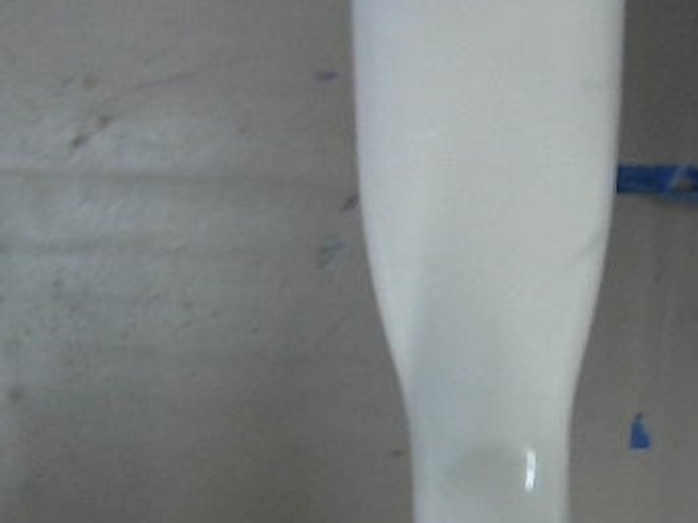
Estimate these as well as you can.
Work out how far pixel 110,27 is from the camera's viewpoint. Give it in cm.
It's 34.2 cm away.
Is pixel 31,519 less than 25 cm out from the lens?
No
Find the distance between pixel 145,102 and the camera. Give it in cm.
That's 34.6 cm.
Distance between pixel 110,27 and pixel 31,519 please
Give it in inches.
Close to 7.8 in.
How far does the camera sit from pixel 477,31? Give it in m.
It's 0.138 m away.
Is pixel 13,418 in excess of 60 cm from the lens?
No
